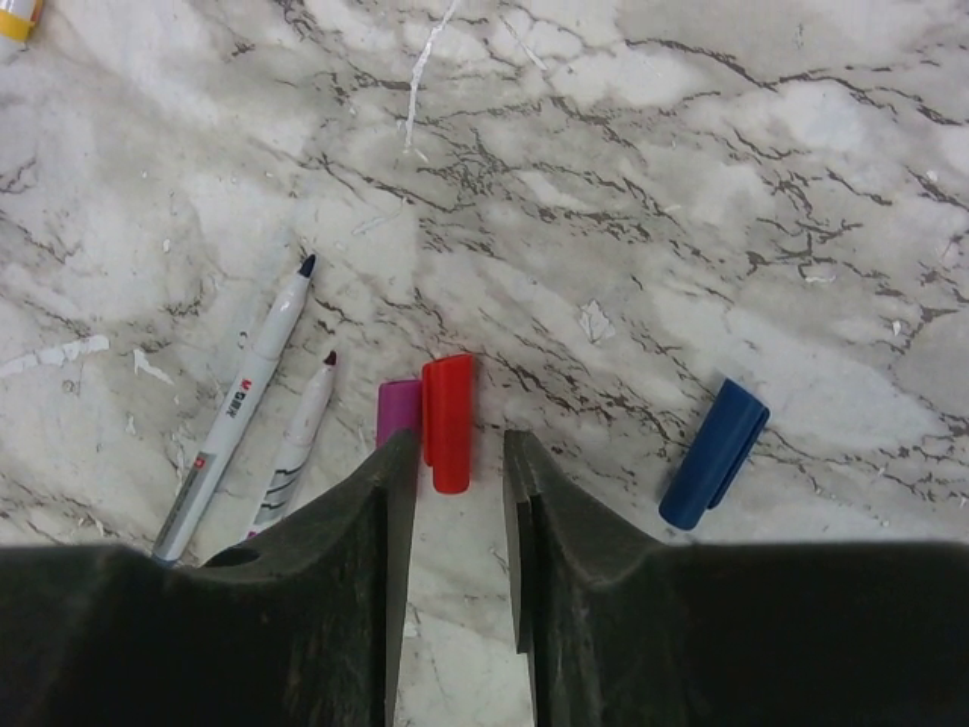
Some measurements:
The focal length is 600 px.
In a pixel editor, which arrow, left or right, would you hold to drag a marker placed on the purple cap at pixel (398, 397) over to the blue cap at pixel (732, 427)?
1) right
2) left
1) right
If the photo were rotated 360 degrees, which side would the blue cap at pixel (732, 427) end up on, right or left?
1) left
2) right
2) right
